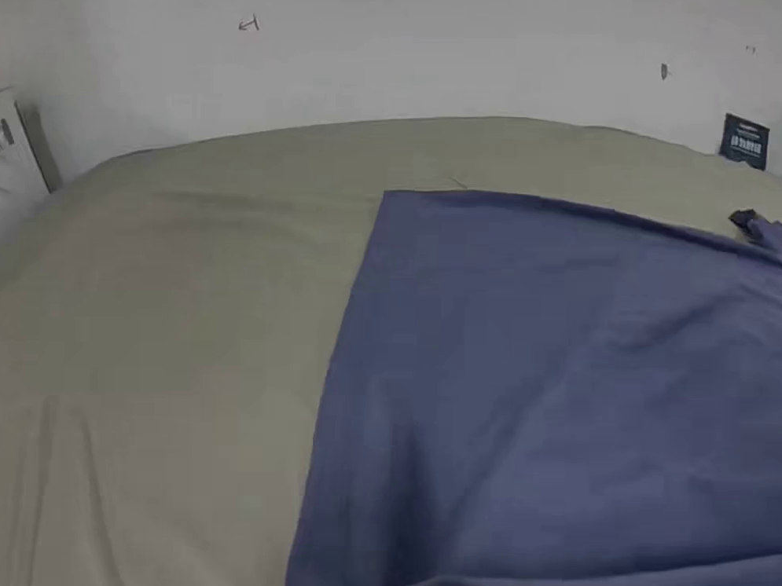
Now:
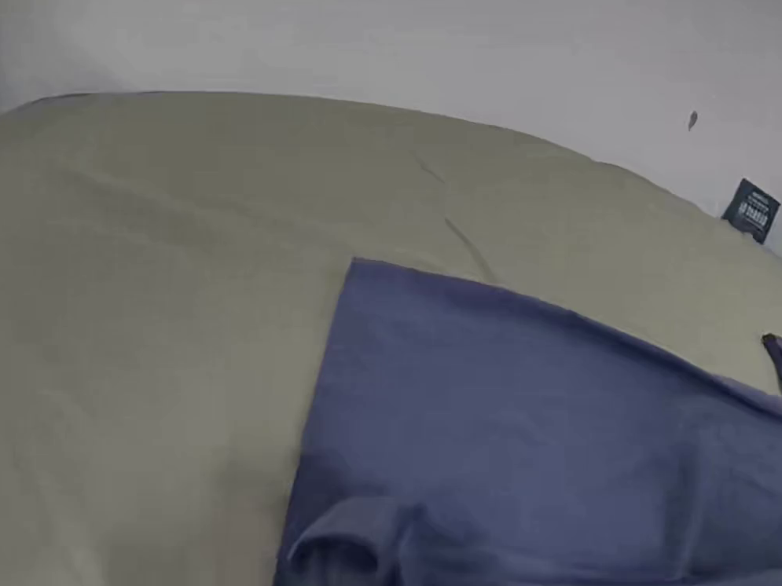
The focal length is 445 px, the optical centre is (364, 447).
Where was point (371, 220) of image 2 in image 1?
[395, 180]
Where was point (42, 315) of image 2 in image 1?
[182, 252]
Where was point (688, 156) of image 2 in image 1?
[669, 104]
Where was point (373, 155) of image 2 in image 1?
[393, 147]
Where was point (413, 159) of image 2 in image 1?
[424, 145]
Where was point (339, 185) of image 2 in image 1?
[370, 166]
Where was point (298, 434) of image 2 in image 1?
[362, 271]
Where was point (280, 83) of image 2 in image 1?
[310, 115]
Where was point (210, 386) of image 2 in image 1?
[305, 260]
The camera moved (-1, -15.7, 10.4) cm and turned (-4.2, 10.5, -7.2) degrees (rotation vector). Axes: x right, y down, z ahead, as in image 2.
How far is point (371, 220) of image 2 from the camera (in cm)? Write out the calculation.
In image 1: (395, 180)
Lens distortion: too large to triangulate
Depth by eye: about 33.5 cm
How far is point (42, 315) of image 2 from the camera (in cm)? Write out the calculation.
In image 1: (182, 252)
Lens distortion: too large to triangulate
Depth by eye: about 23.0 cm
